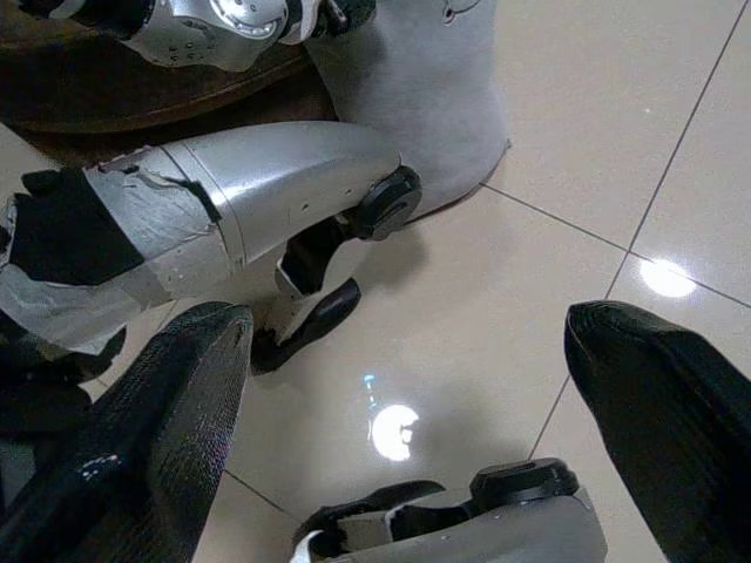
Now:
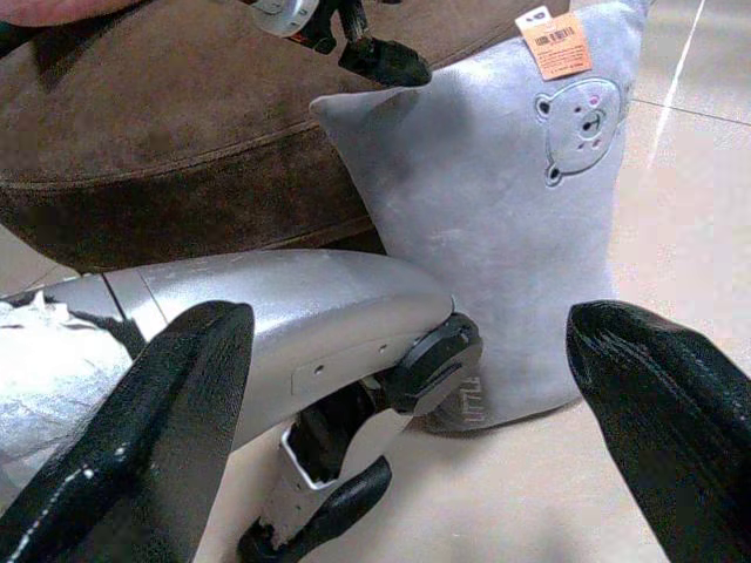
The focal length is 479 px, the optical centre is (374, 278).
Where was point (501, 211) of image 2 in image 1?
[412, 46]
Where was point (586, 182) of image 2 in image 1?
[472, 17]
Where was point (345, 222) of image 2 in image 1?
[287, 64]
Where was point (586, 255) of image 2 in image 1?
[473, 75]
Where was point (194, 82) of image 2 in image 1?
out of view
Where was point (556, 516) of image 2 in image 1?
[462, 268]
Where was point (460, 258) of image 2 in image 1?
[385, 86]
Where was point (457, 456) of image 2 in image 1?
[391, 243]
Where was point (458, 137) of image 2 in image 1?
out of view
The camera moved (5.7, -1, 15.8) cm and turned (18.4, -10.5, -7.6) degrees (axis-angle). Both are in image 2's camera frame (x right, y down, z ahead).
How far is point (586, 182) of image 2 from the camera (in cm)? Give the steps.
In image 1: (472, 17)
Lens distortion: small
With the camera's turn undone = (472, 17) rotated by (-18.4, 10.5, 7.6) degrees = (575, 202)
Disparity in y = 202 - 182 = 20 px
Pixels from centre = 202 - 278 = -76 px
Depth = (focal length * move down - pixels from centre * move ahead) / disparity = (479 * (-1) - (-76) * 15.8) / 20 = (-479 - (-1200.8)) / 20 = 721.8 / 20 = 36.1 cm
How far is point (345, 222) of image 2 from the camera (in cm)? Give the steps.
In image 1: (287, 64)
Lens distortion: small
With the camera's turn undone = (287, 64) rotated by (-18.4, 10.5, 7.6) degrees = (396, 229)
Disparity in x = 396 - 345 = 51 px
Pixels from centre = 396 - 374 = 22 px
Depth = (focal length * move right - pixels from centre * move ahead) / disparity = (479 * 5.7 - 22 * 15.8) / 51 = (2730.3 - 347.6) / 51 = 2382.7 / 51 = 46.7 cm
